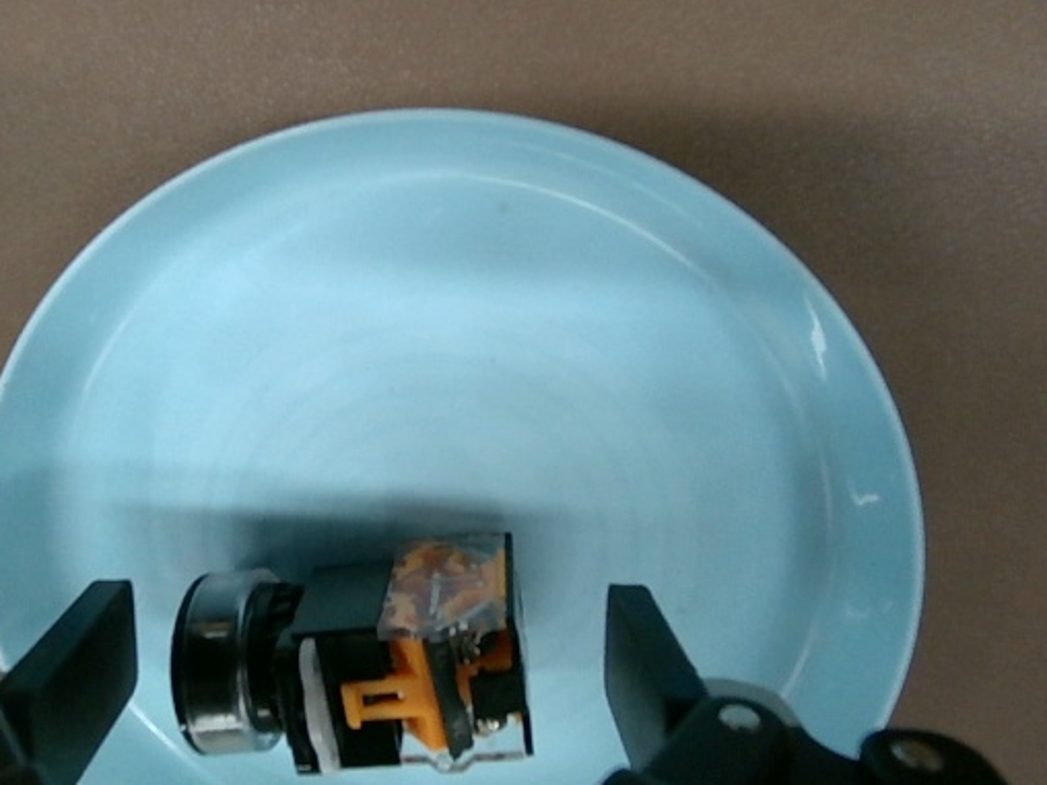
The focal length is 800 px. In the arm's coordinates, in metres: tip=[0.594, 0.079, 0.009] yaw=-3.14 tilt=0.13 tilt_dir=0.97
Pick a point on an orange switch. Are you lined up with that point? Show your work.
Orange switch: pixel (404, 658)
Going straight down, the gripper lands at: (370, 627)
Offset right in the picture ≈ 0.009 m
Offset up in the picture ≈ 0.006 m (measured in the arm's xy plane; from this camera angle, the point appears below the landing spot)
Picture right, in the arm's axes = (cos(yaw), sin(yaw)) = (cos(-3.14), sin(-3.14)) = (-1.000, -0.002)
Picture up, in the arm's axes = (-sin(yaw), cos(yaw)) = (0.002, -1.000)
Move = offset right × picture right + offset up × picture up = 0.009 × (-1.000, -0.002) + 0.006 × (0.002, -1.000) = (-0.009, -0.006) m
Target = tip + move = (0.594, 0.079) + (-0.009, -0.006) = (0.585, 0.073) m
Distance to move = √((-0.009)² + (-0.006)²) = 0.011 m
Lined up (within 0.02 m)? 0.011 < 0.02, so yes
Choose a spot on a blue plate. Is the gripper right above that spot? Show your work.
Blue plate: pixel (435, 320)
Going straight down, the gripper lands at: (370, 627)
Offset right in the picture ≈ 0.014 m
Offset up in the picture ≈ 0.062 m
Picture right, in the arm's axes = (cos(yaw), sin(yaw)) = (cos(-3.14), sin(-3.14)) = (-1.000, -0.002)
Picture up, in the arm's axes = (-sin(yaw), cos(yaw)) = (0.002, -1.000)
Move = offset right × picture right + offset up × picture up = 0.014 × (-1.000, -0.002) + 0.062 × (0.002, -1.000) = (-0.014, -0.062) m
Target = tip + move = (0.594, 0.079) + (-0.014, -0.062) = (0.580, 0.017) m
Distance to move = √((-0.014)² + (-0.062)²) = 0.064 m
Lined up (within 0.02 m)? 0.064 ≥ 0.02, so no
